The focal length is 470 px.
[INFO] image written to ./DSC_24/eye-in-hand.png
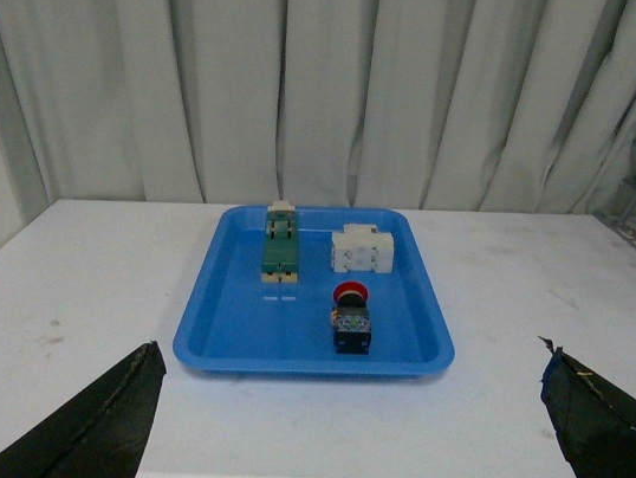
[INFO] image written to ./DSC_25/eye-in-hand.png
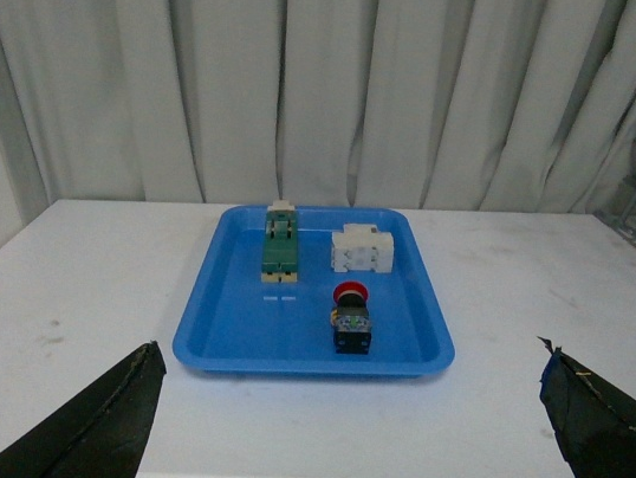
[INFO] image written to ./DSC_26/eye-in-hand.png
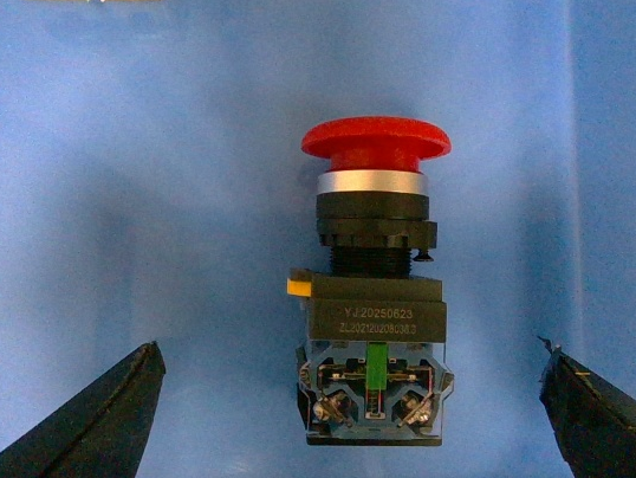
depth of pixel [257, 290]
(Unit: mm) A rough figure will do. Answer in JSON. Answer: {"result_mm": 134}
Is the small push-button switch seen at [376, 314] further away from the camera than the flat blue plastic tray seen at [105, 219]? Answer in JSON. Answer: {"result": false}
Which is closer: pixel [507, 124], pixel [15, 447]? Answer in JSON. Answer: {"result": "pixel [15, 447]"}
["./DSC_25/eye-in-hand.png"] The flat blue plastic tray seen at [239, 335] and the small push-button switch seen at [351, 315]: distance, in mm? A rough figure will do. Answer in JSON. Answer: {"result_mm": 121}
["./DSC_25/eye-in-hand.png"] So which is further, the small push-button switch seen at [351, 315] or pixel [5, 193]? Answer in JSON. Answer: {"result": "pixel [5, 193]"}
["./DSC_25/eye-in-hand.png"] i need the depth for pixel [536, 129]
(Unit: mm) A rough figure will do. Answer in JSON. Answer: {"result_mm": 682}
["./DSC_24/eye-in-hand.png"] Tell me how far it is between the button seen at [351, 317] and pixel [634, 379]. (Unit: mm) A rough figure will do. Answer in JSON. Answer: {"result_mm": 284}
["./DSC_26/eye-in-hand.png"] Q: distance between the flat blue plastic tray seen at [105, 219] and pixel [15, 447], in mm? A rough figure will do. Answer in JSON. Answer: {"result_mm": 77}
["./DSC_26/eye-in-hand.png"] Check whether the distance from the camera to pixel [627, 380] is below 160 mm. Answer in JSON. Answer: {"result": true}
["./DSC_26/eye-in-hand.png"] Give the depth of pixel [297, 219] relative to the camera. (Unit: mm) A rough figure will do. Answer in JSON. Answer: {"result_mm": 137}
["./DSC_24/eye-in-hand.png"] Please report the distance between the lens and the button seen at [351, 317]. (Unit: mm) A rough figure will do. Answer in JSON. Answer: {"result_mm": 473}
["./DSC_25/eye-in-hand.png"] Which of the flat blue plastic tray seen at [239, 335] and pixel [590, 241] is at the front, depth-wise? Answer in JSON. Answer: {"result": "flat blue plastic tray seen at [239, 335]"}
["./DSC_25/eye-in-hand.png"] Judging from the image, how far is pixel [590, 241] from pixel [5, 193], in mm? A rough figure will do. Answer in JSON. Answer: {"result_mm": 845}
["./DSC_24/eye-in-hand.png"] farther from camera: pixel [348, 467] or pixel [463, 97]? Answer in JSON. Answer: {"result": "pixel [463, 97]"}
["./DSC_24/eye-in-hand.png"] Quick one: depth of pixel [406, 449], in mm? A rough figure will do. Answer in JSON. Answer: {"result_mm": 384}
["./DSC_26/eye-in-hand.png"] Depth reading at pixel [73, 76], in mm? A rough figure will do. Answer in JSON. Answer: {"result_mm": 136}
